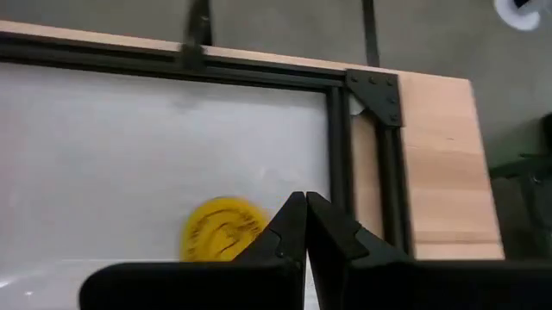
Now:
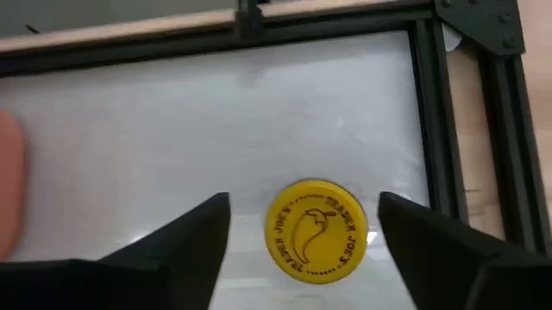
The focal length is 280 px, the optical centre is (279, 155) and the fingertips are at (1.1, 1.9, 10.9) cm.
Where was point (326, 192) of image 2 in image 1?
[241, 208]
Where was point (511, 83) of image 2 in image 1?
[395, 148]
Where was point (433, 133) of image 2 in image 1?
[337, 176]
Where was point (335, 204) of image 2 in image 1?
[248, 219]
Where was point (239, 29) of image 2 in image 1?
[181, 60]
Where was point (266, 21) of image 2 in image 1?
[207, 59]
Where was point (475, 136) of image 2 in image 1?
[369, 187]
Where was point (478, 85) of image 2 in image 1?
[373, 145]
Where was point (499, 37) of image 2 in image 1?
[388, 112]
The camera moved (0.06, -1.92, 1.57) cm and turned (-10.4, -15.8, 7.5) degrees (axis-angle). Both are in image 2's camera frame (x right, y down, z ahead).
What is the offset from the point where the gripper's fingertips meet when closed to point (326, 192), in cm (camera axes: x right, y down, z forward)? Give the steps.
In image 1: (241, 208)
Lens distortion: small
Corrected for the turn = (241, 208) rotated by (10.4, 15.8, -7.5) degrees = (323, 156)
Disparity in y = 156 - 192 = -36 px
Pixels from centre = 156 - 155 = 1 px
Depth = (focal length × move down - pixels from centre × move ahead) / disparity = (280 × (-1.92) - 1 × 1.57) / (-36) = (-537.6 - 1.57) / (-36) = -539.17 / (-36) = 15.0 cm
Right of the camera = (x - centre x) × depth / focal length = (326 - 279) × 15.0 / 280 = 2.5 cm
Down from the camera = (y - centre y) × depth / focal length = (192 - 155) × 15.0 / 280 = 2.0 cm
From the fingertips = (right, down, depth) - fingertips = (2.5, 2.0, 15.0) - (1.1, 1.9, 10.9) = (1.4, 0.1, 4.1) cm
Between the fingers? no
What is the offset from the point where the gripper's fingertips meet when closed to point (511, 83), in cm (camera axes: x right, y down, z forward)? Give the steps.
In image 1: (395, 148)
Lens distortion: small
Corrected for the turn = (395, 148) rotated by (10.4, 15.8, -7.5) degrees = (499, 66)
Disparity in y = 66 - 83 = -17 px
Pixels from centre = 66 - 155 = -89 px
Depth = (focal length × move down - pixels from centre × move ahead) / disparity = (280 × (-1.92) - (-89) × 1.57) / (-17) = (-537.6 - (-139.73)) / (-17) = -397.87 / (-17) = 23.4 cm
Right of the camera ≈ 19.7 cm
Down from the camera ≈ -6.1 cm
From the fingertips = (right, down, depth) - fingertips = (19.7, -6.1, 23.4) - (1.1, 1.9, 10.9) = (18.6, -8.0, 12.5) cm
Between the fingers? no
